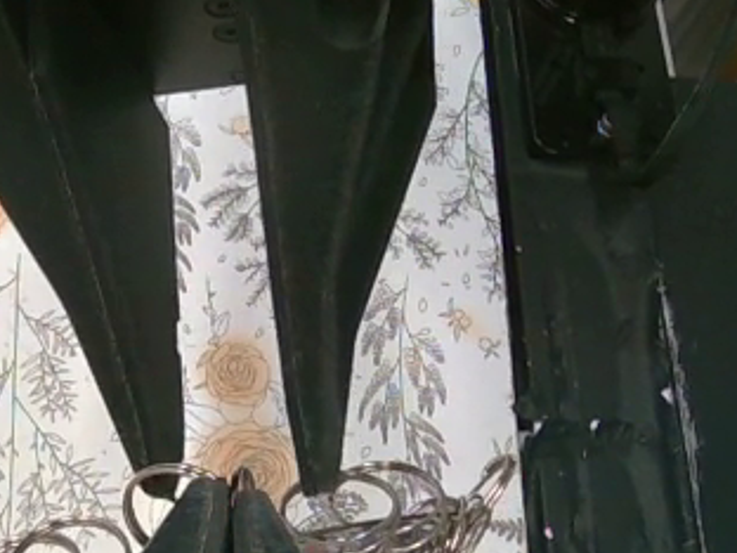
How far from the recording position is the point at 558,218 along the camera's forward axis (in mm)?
434

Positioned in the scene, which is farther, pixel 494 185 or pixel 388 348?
pixel 494 185

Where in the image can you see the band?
(412, 528)

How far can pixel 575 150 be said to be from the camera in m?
0.45

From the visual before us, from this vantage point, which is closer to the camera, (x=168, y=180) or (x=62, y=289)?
(x=62, y=289)

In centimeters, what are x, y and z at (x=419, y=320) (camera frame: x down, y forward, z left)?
(1.9, 39.7, -2.0)

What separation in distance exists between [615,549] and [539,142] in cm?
18.4

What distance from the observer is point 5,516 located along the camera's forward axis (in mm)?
328

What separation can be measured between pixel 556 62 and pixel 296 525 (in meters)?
0.26

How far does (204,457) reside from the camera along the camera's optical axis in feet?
1.16

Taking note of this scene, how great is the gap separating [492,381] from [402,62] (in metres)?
0.25

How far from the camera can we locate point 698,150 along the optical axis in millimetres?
463

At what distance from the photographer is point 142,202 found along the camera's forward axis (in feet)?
0.51

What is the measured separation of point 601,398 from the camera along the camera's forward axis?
1.301 ft

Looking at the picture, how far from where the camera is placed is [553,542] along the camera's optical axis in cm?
36.6

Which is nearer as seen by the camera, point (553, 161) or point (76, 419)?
point (76, 419)

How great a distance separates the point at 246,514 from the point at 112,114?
66 mm

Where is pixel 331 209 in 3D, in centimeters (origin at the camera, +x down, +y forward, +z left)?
(-0.9, 13.0, 0.5)
